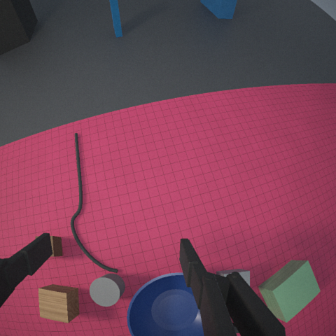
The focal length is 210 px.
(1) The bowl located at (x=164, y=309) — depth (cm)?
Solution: It's 23.2 centimetres away.
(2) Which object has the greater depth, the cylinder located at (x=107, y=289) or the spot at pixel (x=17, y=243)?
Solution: The spot at pixel (x=17, y=243).
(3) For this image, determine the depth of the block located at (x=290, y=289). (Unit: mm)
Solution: It's 209 millimetres away.
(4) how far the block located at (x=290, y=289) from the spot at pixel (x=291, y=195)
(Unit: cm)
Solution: 15.6 centimetres or so.
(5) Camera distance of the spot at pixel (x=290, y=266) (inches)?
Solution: The spot at pixel (x=290, y=266) sits about 9.6 inches away.
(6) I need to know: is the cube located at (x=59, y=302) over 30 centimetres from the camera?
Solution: no
